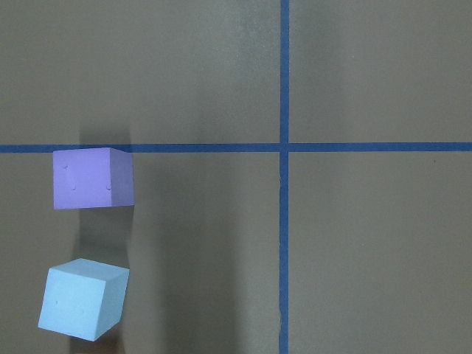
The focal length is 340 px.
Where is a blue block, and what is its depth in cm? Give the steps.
Location: (84, 293)
Opposite edges: (45, 291), (122, 306)
Apparent size = √((122 − 45)² + (306 − 291)²) = 78 px
Physical size ≈ 8.2 cm
Distance from the camera = focal length × physical size ÷ apparent size = 340 × 8.2 ÷ 78 = 35.7 cm
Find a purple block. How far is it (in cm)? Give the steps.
Location: (92, 177)
Opposite edges: (53, 179), (132, 176)
Apparent size = √((132 − 53)² + (179 − 176)²) = 79 px
Physical size ≈ 8.2 cm
Distance from the camera = focal length × physical size ÷ apparent size = 340 × 8.2 ÷ 79 = 35.3 cm
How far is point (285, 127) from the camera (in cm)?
39.3
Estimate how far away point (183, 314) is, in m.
0.39
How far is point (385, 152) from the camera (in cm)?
38.3
